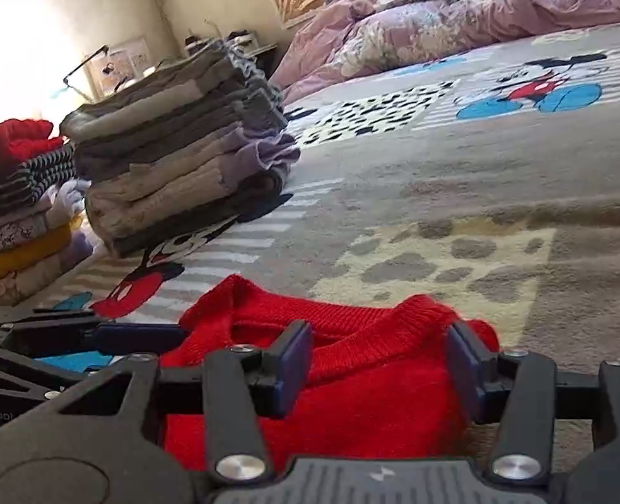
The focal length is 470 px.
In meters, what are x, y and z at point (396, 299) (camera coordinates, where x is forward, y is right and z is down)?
(0.253, 0.047, 0.026)

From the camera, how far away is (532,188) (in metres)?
0.293

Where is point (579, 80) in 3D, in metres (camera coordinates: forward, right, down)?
(0.492, 0.335, -0.216)

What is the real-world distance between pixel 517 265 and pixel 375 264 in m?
0.093

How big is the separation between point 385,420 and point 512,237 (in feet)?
0.574

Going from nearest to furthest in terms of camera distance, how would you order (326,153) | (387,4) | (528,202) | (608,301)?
1. (608,301)
2. (528,202)
3. (326,153)
4. (387,4)

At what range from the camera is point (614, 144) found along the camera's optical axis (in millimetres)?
303

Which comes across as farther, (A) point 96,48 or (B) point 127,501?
(A) point 96,48

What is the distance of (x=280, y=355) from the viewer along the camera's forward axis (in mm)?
103

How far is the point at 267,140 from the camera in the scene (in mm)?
499

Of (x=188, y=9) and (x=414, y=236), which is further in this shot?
(x=188, y=9)

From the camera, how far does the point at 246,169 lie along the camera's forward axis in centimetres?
47.6

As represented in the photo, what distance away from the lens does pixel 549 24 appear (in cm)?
96.4

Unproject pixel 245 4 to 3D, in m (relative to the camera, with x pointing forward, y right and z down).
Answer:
(1.888, -0.320, -1.092)

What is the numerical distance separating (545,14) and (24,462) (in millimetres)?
1269

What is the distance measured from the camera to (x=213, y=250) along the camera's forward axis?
421 mm

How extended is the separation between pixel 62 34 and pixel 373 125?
5.884 ft

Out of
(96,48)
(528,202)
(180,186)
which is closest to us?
(528,202)

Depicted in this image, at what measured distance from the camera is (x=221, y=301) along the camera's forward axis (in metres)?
0.249

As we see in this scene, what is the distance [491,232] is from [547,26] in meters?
1.007

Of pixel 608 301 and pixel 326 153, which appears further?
pixel 326 153

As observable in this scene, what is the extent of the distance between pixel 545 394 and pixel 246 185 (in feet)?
1.474

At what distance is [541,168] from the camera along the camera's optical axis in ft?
1.032
